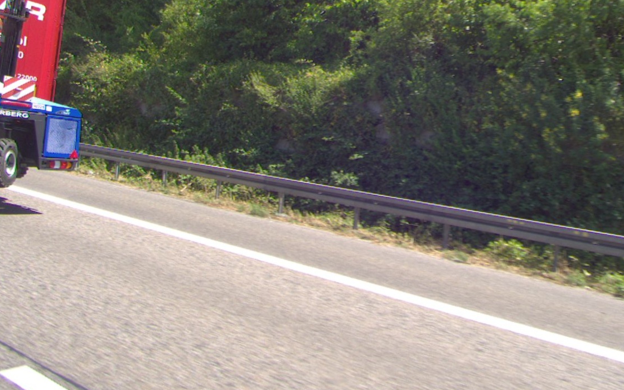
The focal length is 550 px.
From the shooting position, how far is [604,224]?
1059cm

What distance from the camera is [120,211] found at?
10037 millimetres

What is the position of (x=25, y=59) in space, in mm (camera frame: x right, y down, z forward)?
(-4050, -1885, 8302)

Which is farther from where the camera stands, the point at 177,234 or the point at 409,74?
the point at 409,74

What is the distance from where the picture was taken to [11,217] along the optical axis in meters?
8.47

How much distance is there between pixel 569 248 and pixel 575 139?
374 cm

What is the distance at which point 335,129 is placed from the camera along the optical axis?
14873mm

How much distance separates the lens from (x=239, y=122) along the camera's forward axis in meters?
17.0

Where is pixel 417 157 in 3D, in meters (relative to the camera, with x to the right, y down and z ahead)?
(2.58, -0.87, 13.12)

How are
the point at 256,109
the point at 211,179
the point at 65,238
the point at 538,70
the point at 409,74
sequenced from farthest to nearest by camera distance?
1. the point at 256,109
2. the point at 409,74
3. the point at 211,179
4. the point at 538,70
5. the point at 65,238

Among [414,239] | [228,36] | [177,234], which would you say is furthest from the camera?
[228,36]

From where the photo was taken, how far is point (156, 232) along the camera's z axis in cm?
892

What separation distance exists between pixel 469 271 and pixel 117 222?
5.53m

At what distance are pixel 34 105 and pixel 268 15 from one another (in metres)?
13.4

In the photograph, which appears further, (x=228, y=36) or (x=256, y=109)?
(x=228, y=36)

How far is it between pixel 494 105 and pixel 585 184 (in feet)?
9.05

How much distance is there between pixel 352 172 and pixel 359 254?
5602 mm

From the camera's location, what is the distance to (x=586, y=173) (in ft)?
35.6

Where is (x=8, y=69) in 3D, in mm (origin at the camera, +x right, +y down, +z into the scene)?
(-4001, -1631, 7792)

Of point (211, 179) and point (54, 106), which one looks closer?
point (54, 106)

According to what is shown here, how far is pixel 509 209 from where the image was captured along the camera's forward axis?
11177 mm

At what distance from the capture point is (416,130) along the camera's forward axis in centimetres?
1329

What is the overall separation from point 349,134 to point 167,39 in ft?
34.4
